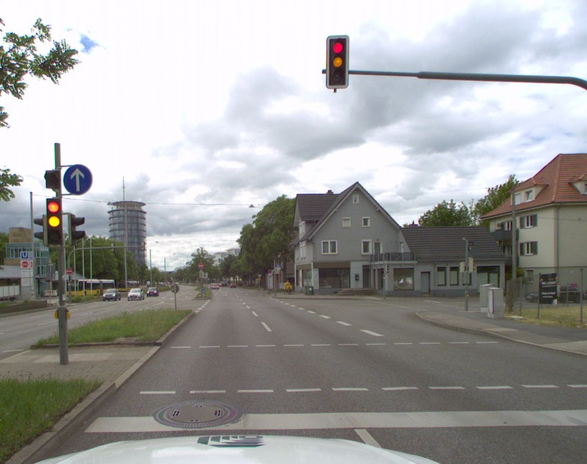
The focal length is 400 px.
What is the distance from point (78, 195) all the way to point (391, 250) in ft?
136

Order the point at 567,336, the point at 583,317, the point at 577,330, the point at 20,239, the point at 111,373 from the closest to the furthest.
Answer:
the point at 111,373, the point at 567,336, the point at 577,330, the point at 583,317, the point at 20,239

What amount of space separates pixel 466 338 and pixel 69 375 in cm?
1003

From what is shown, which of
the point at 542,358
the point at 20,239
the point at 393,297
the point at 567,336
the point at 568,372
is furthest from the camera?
the point at 20,239

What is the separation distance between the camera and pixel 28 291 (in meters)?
30.5

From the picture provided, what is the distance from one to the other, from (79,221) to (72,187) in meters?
0.66

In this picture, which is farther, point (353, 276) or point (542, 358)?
point (353, 276)

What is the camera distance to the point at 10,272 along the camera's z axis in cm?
5002

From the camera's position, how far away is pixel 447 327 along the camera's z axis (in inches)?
559

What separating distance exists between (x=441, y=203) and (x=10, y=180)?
5565 cm

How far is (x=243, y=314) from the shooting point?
772 inches

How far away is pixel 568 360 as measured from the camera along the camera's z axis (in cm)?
852

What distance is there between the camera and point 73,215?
7136 mm

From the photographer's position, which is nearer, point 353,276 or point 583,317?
point 583,317

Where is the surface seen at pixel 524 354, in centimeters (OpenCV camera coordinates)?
(470, 257, 911)

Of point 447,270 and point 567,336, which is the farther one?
point 447,270

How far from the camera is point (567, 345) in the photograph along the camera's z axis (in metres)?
10.1

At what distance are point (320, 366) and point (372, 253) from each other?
129 ft

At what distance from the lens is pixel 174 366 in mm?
7057

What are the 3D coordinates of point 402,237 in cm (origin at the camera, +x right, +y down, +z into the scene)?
(1111, 78, 4568)

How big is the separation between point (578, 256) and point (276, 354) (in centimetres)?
4565

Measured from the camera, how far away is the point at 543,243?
46.3m

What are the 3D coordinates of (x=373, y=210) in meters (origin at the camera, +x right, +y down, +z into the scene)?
(8.15, -2.05, 46.33)
